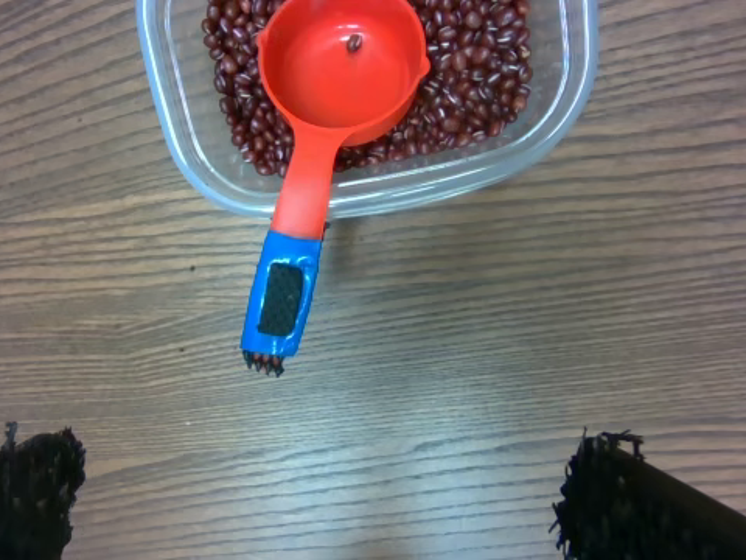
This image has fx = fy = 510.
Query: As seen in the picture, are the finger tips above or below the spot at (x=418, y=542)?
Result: above
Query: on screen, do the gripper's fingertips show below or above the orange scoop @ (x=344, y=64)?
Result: below
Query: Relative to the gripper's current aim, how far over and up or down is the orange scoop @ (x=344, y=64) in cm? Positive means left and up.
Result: -0.5, 6.5
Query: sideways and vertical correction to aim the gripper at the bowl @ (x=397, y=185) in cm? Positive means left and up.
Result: -2.5, 2.3
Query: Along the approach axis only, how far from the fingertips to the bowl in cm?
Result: 11.7
